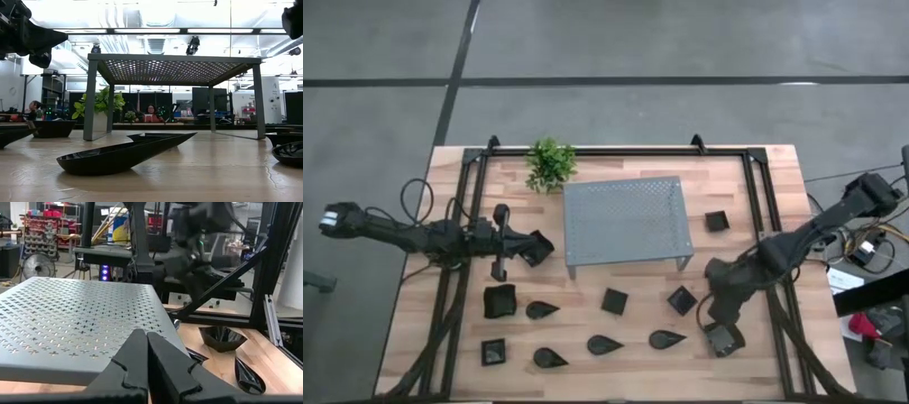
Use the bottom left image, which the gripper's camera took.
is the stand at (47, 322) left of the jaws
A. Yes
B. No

A. Yes

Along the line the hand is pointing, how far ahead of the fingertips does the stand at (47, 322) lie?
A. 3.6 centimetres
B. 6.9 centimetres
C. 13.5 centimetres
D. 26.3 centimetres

C. 13.5 centimetres

